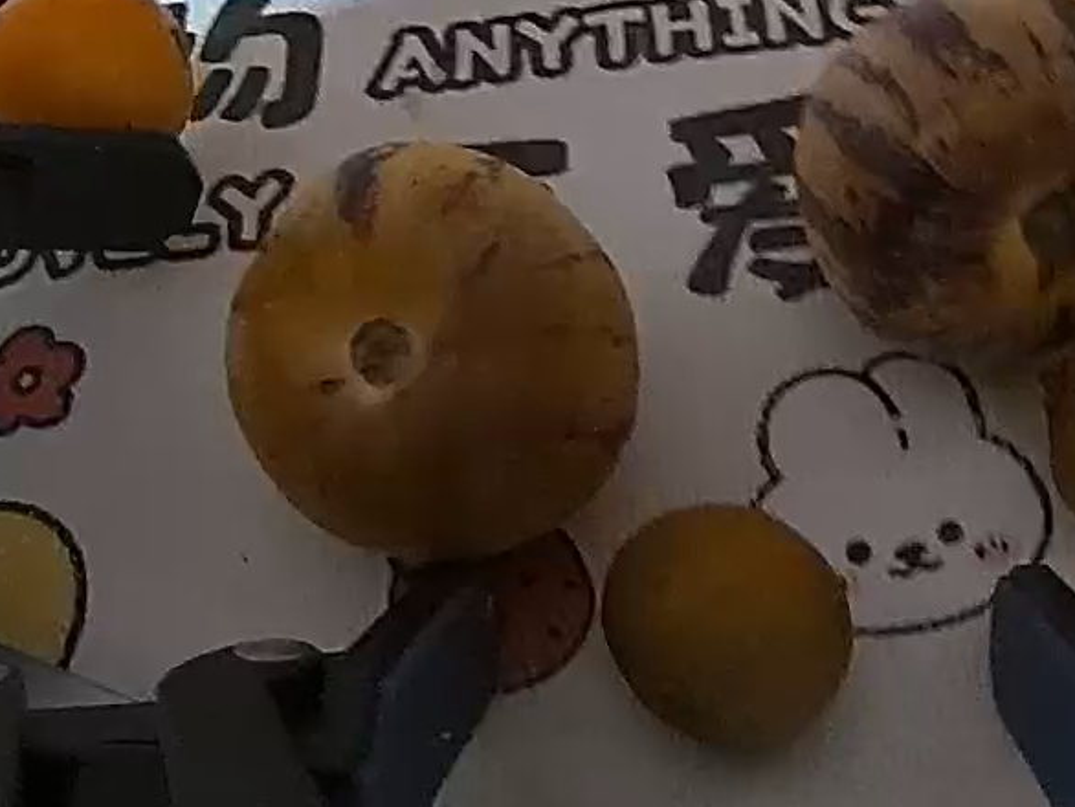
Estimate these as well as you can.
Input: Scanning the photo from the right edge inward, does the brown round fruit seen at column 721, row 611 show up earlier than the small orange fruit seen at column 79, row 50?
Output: yes
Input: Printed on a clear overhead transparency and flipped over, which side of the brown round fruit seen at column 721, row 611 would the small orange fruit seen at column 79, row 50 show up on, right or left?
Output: right
